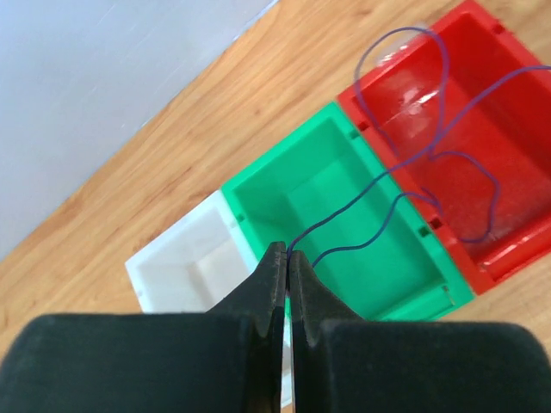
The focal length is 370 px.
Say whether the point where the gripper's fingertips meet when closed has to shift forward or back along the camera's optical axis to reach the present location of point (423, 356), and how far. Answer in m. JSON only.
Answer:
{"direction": "back", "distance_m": 0.117}

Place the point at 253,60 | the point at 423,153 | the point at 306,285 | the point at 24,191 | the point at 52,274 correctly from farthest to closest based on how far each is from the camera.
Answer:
1. the point at 52,274
2. the point at 24,191
3. the point at 253,60
4. the point at 423,153
5. the point at 306,285

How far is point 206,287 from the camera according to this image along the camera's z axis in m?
0.402

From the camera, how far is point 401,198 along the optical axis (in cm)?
25.6

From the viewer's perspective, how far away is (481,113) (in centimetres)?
31.3

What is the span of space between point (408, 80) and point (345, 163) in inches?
3.64

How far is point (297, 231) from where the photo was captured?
14.42 inches

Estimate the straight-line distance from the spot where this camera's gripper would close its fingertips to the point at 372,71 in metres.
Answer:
0.192

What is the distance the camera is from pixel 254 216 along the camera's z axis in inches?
12.75

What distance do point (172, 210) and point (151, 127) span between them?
0.115 m

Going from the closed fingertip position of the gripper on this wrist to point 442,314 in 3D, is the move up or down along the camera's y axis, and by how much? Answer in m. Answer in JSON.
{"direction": "down", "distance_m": 0.061}

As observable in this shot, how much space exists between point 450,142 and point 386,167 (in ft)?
0.318

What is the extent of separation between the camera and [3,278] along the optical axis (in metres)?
0.551

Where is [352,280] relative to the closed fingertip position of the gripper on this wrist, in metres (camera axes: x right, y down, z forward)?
(0.065, 0.048, 0.187)

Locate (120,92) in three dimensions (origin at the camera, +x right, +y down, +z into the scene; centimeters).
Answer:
(-17.5, -12.9, 42.5)

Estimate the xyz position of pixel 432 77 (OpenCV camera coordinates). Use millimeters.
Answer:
(134, -110, 311)

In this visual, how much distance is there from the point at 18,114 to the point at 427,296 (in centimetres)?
42.4

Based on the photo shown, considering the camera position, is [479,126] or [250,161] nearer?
[479,126]

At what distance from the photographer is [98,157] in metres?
0.490

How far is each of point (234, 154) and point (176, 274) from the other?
0.144m

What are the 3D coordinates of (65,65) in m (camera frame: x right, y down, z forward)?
(-0.205, -0.137, 0.370)

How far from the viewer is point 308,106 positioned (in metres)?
0.388

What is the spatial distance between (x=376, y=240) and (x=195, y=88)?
28.5cm

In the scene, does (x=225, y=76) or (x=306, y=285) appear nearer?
(x=306, y=285)

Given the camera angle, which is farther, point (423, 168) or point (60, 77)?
point (60, 77)

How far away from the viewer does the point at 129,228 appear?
1.523 ft

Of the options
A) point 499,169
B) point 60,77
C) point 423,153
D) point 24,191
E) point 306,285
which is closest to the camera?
point 306,285
